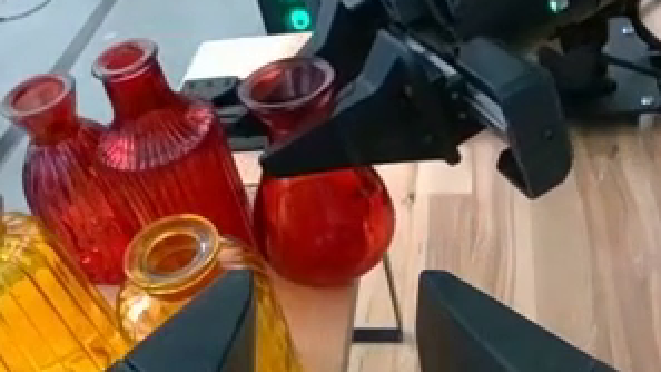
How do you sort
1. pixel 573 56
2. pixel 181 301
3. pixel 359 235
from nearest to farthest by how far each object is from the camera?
pixel 181 301 → pixel 359 235 → pixel 573 56

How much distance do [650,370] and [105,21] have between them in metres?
2.961

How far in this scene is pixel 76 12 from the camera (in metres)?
3.179

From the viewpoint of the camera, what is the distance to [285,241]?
1.096 ft

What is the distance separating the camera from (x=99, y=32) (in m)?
2.988

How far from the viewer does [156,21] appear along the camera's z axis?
294.9 cm

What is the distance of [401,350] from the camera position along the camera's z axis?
1.631ft

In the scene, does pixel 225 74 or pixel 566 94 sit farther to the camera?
pixel 225 74

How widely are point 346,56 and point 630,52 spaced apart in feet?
1.309

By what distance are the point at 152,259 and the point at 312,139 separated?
84mm

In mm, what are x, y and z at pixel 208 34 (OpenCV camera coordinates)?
(-482, -590, 2782)

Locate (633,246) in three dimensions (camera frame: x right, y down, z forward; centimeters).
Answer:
(21.3, 4.2, 52.6)

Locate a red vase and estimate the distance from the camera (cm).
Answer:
(323,226), 32.8 cm

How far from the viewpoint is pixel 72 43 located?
296.5 cm

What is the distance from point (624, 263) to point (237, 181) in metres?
0.316

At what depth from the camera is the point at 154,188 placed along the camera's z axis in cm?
31.7

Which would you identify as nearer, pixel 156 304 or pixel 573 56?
pixel 156 304

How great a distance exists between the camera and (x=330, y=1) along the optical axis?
0.337 meters
